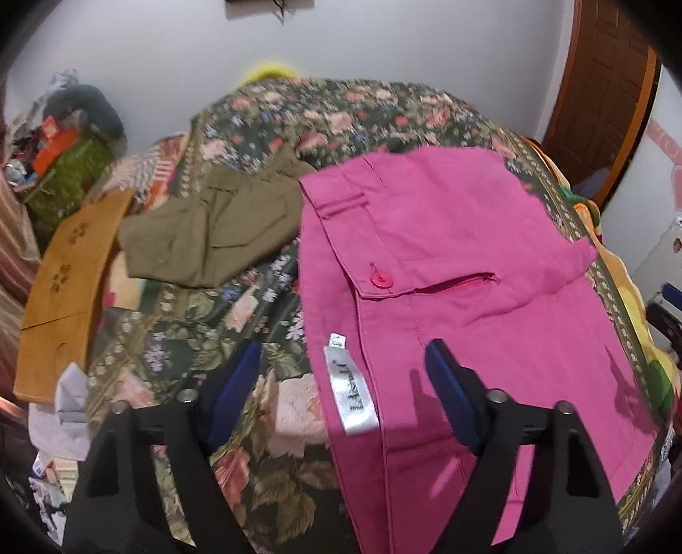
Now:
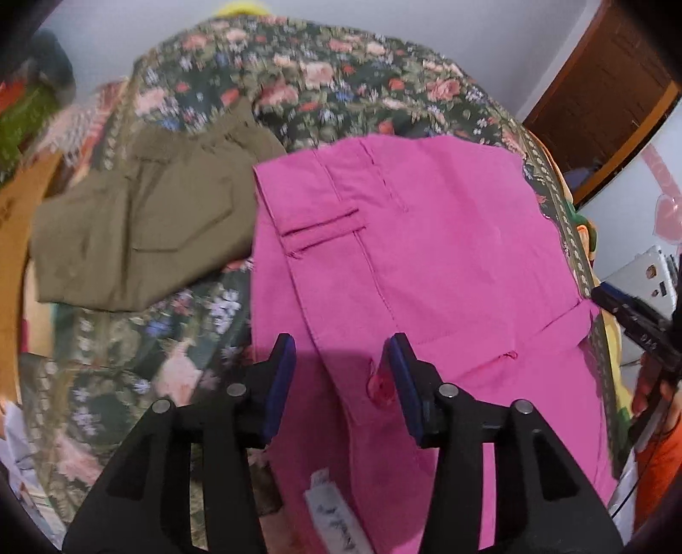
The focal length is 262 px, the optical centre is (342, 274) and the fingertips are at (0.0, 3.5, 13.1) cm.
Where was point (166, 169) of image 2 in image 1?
[234, 195]
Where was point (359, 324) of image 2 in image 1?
[365, 249]
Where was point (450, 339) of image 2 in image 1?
[434, 261]
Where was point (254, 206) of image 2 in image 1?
[301, 208]
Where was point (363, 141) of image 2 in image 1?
[366, 158]
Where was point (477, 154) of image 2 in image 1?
[453, 154]
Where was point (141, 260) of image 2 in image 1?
[218, 253]
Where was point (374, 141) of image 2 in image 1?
[373, 157]
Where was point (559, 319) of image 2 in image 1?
[544, 260]
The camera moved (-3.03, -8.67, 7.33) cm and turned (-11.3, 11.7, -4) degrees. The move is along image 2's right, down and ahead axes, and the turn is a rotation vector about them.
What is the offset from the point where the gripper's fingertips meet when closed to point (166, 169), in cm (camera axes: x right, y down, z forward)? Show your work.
Match in image 1: (234, 195)
Lens distortion: too large to triangulate
Depth by eye ≈ 22.5 cm
Right of the camera ≈ -19.6 cm
Down from the camera ≈ -11.7 cm
Offset = (right, down, depth) − fingertips = (-19.6, -11.7, 22.5) − (0.0, 3.5, 13.1) = (-19.6, -15.2, 9.4) cm
Between the fingers? no
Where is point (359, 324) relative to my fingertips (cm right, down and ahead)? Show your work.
Match in image 1: (365, 249)
Lens distortion: small
With the camera's turn undone = (365, 249) rotated by (11.3, -11.7, 4) degrees = (315, 195)
Parallax in y = 195 − 324 = -129 px
Pixels from centre = 195 − 274 = -79 px
Depth = (focal length × move down − pixels from centre × move ahead) ÷ parallax = (262 × (-8.67) − (-79) × 7.33) ÷ (-129) = (-2271.54 − (-579.07)) ÷ (-129) = -1692.47 ÷ (-129) = 13.1 cm
Right of the camera = (x − centre x) × depth ÷ focal length = (359 − 342) × 13.1 ÷ 262 = 0.8 cm
Down from the camera = (y − centre y) × depth ÷ focal length = (324 − 274) × 13.1 ÷ 262 = 2.5 cm
Offset = (right, down, depth) − fingertips = (0.8, 2.5, 13.1) − (0.0, 3.5, 13.1) = (0.8, -1.0, 0.0) cm
Between the fingers? yes
